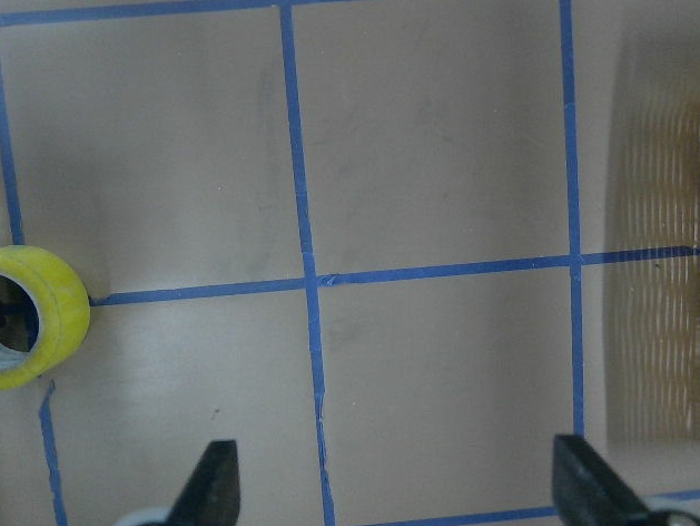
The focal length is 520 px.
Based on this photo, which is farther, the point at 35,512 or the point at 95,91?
the point at 35,512

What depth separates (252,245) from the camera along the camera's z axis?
1.479 feet

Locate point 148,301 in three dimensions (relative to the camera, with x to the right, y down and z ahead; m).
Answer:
(-0.176, 0.034, 0.454)

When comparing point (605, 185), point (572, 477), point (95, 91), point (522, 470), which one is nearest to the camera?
point (572, 477)

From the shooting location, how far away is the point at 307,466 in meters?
0.478

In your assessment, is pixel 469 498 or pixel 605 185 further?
pixel 469 498

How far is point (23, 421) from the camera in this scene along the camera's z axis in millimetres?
462

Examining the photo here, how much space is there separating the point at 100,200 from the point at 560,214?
1.310 feet

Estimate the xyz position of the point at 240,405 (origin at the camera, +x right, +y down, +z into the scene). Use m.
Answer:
(-0.098, 0.128, 0.468)

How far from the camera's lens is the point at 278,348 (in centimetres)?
46.3

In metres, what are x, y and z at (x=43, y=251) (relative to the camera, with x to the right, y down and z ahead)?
(-0.259, -0.010, 0.439)

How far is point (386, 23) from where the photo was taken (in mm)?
432

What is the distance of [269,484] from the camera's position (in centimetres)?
47.9

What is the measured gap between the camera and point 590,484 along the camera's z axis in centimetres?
12.1

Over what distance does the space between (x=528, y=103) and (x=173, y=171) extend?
31.0cm

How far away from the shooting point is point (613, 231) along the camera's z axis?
1.518 feet

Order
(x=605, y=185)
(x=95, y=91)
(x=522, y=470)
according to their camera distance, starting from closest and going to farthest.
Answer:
(x=95, y=91), (x=605, y=185), (x=522, y=470)

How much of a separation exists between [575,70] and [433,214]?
0.173 metres

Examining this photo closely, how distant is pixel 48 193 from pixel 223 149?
152mm

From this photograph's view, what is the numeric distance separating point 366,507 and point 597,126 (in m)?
0.403

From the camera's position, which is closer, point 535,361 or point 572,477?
point 572,477

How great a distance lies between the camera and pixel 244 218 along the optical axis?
1.468 ft

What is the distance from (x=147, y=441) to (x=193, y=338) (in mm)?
105
